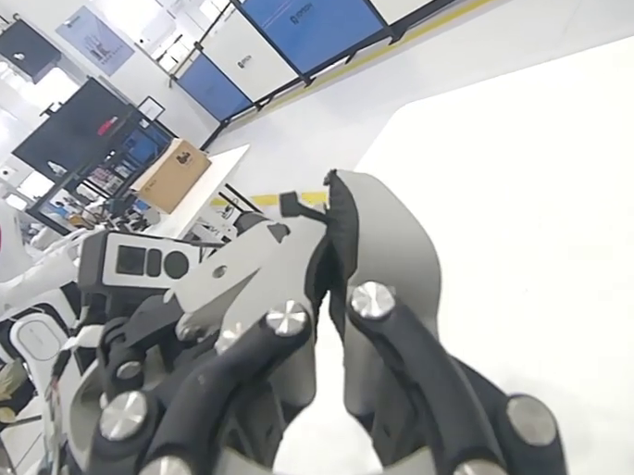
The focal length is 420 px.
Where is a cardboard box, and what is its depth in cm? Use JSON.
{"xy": [172, 174], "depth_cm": 177.5}
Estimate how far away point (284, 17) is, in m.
3.530
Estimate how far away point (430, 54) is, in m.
2.586
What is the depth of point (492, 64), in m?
2.000
